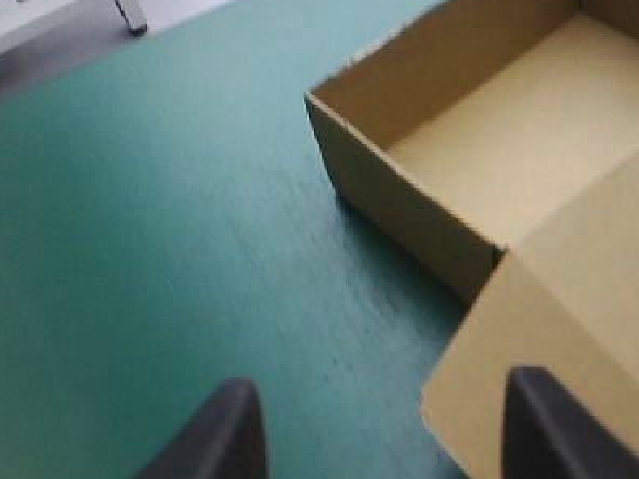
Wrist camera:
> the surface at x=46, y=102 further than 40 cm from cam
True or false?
true
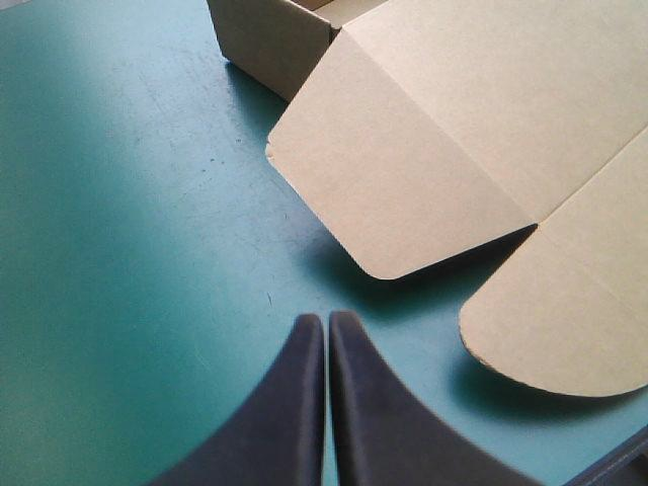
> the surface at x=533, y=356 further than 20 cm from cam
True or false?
true
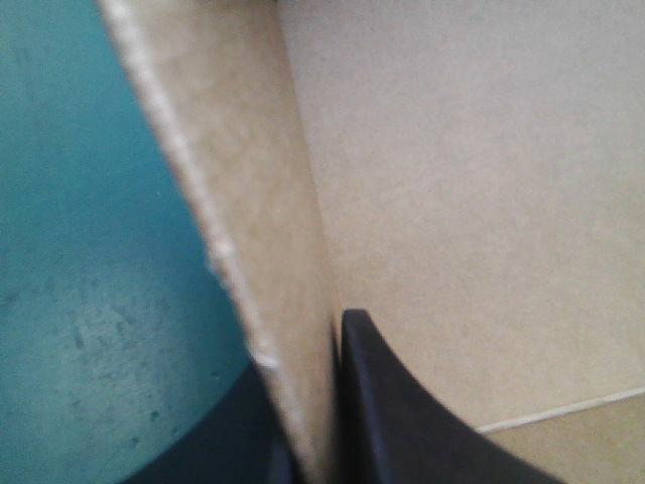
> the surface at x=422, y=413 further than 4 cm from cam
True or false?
true
